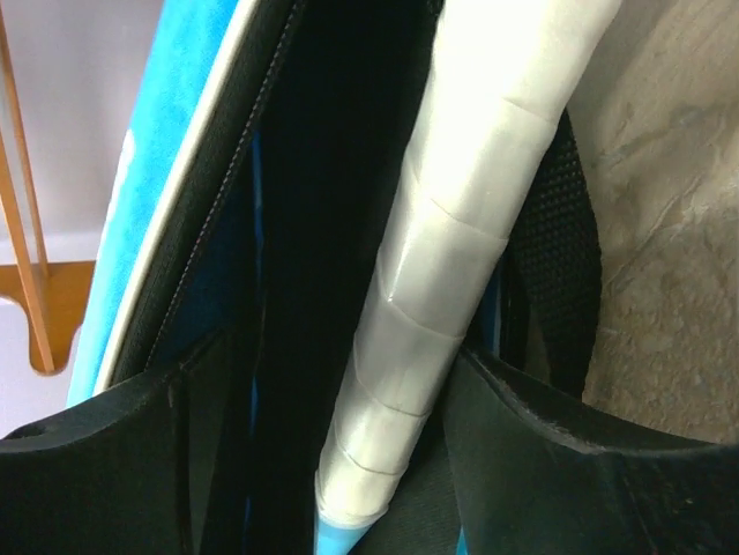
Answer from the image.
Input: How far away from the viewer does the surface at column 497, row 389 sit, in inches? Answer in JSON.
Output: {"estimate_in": 4}
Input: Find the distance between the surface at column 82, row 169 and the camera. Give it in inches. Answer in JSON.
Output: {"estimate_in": 21}
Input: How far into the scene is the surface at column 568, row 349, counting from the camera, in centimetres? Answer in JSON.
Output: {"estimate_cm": 13}
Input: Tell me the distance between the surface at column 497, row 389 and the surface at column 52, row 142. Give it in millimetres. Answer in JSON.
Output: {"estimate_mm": 552}
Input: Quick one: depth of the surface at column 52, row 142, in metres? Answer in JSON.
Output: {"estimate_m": 0.49}
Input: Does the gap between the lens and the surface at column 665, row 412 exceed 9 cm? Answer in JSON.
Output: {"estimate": true}
